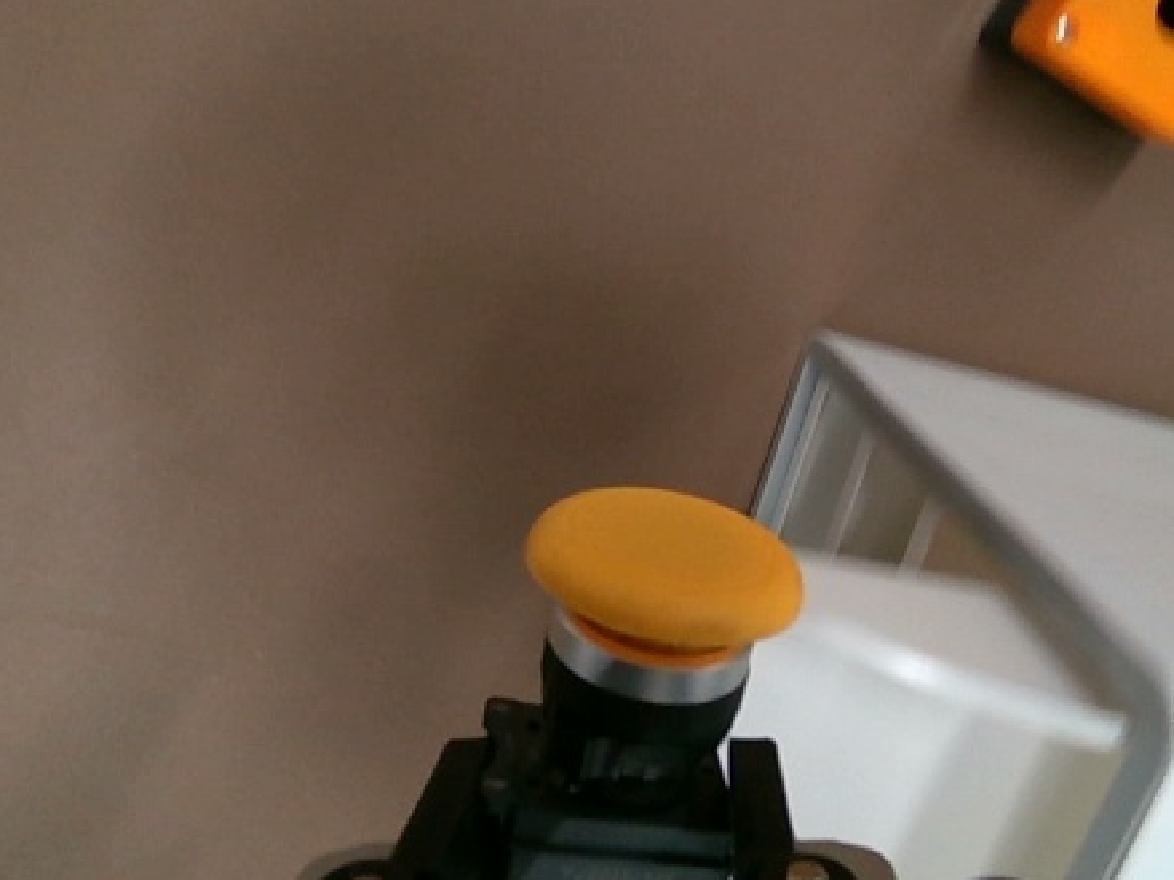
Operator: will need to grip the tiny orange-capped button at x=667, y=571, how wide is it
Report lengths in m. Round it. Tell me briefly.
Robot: Something like 0.04 m.
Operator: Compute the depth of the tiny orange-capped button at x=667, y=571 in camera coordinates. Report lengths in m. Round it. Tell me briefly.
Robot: About 0.14 m.
